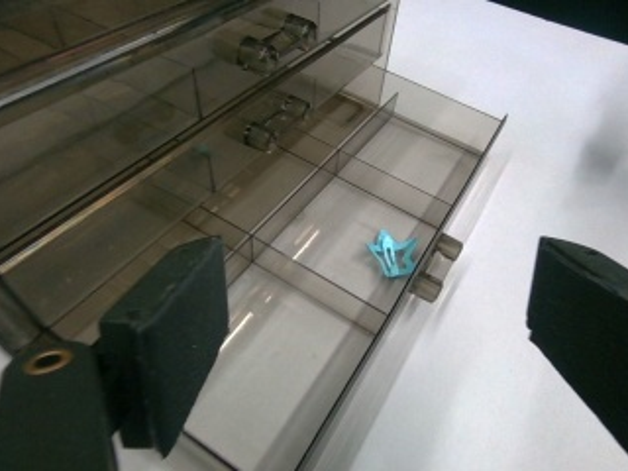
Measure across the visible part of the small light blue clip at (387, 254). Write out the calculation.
Real size ≈ 2.0 cm
Edges: (371, 254), (413, 254)
Apparent size = 413 - 371 = 42 px
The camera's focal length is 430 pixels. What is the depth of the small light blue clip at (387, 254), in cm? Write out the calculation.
Depth = focal length × real size / apparent size = 430 × 2.0 / 42 = 20.5 cm
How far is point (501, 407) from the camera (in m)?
0.163
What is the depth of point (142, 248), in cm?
14.2
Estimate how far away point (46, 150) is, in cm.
9.9
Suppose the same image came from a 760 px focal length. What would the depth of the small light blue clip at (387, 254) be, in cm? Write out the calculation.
Depth = focal length × real size / apparent size = 760 × 2.0 / 42 = 36.2 cm
